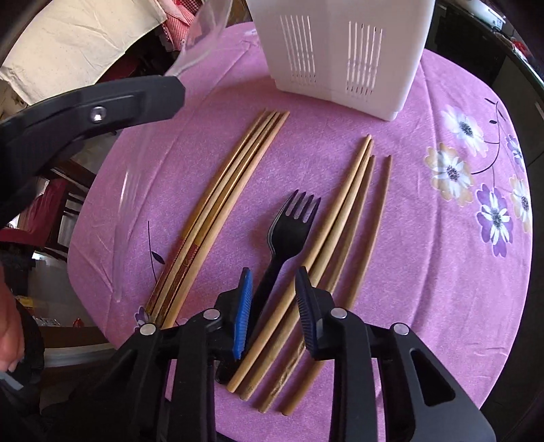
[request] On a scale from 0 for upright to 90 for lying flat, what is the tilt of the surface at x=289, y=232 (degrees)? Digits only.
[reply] 86
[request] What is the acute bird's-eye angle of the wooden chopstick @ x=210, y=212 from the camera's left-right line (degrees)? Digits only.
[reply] 62
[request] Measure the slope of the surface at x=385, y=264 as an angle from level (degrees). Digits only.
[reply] 0
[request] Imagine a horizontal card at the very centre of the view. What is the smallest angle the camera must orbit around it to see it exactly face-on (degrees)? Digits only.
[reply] 20
